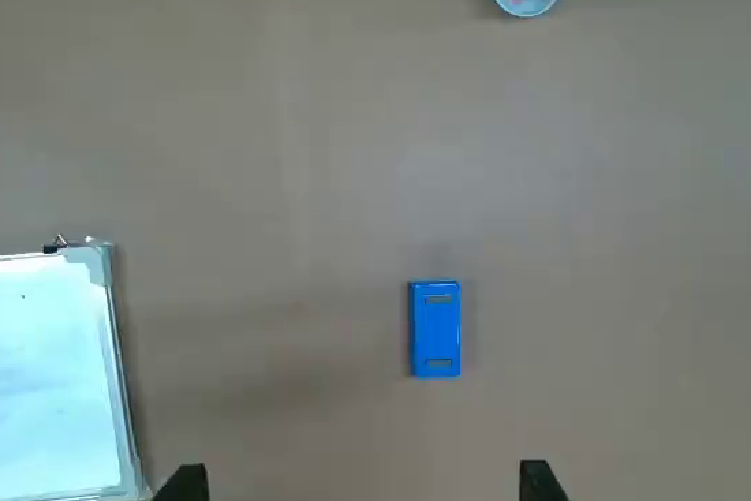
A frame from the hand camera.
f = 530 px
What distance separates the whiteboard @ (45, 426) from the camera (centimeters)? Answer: 59.9 cm
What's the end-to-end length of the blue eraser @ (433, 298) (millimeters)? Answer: 108 mm
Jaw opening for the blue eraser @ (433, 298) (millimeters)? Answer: 53 mm
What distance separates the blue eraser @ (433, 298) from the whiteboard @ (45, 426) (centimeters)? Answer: 46.5 cm
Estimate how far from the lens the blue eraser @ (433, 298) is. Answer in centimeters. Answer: 58.4 cm
